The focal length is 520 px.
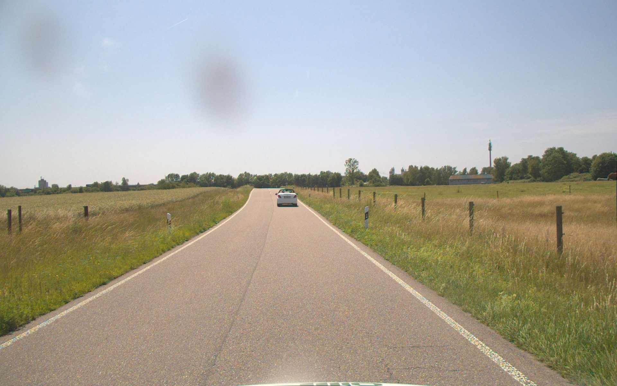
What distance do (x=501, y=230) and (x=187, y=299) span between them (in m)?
11.4

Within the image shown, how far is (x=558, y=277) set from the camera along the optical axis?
8778 millimetres

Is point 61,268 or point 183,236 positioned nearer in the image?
point 61,268

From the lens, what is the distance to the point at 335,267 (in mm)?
10824

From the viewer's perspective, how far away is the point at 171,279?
385 inches

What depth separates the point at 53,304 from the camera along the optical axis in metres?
7.87

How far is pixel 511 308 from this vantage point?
6.08 meters

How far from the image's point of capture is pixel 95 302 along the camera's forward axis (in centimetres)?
811

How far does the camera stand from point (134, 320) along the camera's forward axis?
22.0 feet

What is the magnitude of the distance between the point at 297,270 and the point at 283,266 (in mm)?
654

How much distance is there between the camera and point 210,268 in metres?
11.0

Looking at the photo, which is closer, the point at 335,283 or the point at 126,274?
the point at 335,283

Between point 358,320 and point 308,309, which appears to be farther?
point 308,309

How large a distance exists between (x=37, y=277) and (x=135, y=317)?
3888 millimetres

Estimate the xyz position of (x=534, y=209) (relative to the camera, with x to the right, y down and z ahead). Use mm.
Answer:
(12000, 1039, 28231)

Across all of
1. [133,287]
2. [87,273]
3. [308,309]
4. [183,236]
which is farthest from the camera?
[183,236]

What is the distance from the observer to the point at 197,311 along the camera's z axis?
6887 millimetres

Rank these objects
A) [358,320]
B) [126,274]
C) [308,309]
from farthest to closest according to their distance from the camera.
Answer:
[126,274]
[308,309]
[358,320]

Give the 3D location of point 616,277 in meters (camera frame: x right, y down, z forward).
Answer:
(5.06, 1.40, 8.66)

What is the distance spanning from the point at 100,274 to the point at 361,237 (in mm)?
8667

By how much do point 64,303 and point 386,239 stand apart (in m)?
8.66

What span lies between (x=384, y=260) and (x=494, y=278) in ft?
13.9

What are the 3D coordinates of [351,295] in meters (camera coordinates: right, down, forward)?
(0.57, 1.51, 7.79)
